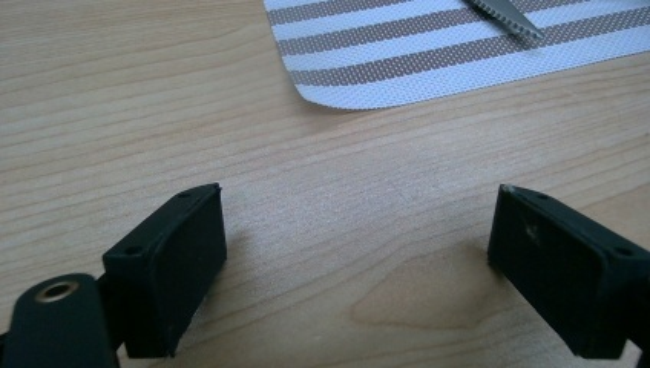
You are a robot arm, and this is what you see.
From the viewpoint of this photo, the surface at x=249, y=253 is 10 centimeters away.
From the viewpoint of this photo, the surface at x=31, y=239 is 10 centimeters away.
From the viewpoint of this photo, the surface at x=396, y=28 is 15 centimeters away.
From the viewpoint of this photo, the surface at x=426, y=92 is 13 centimeters away.
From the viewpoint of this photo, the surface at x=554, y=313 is 7 centimeters away.
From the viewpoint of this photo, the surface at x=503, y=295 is 10 centimeters away.
